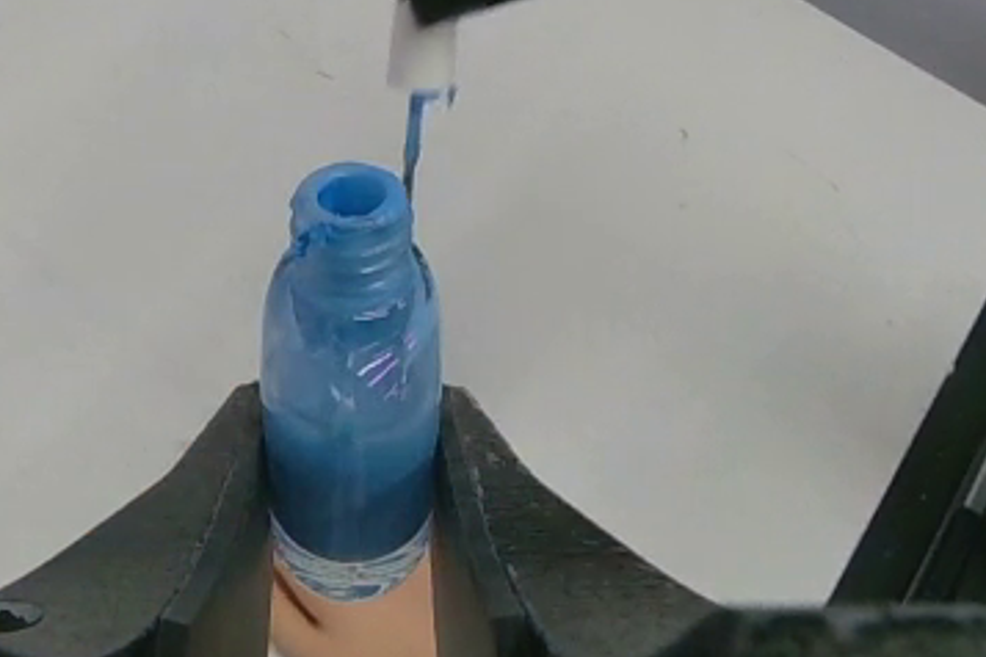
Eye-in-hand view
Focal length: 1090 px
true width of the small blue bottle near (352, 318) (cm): 2
